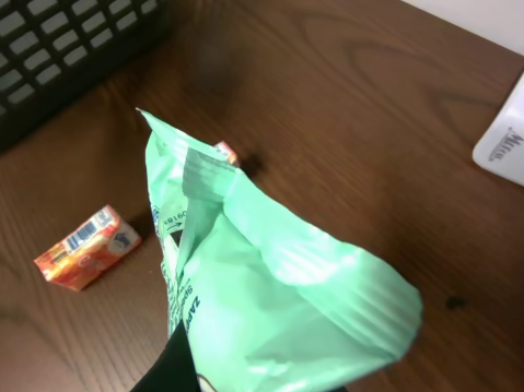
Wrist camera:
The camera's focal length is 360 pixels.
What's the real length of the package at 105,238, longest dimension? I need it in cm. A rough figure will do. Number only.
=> 7
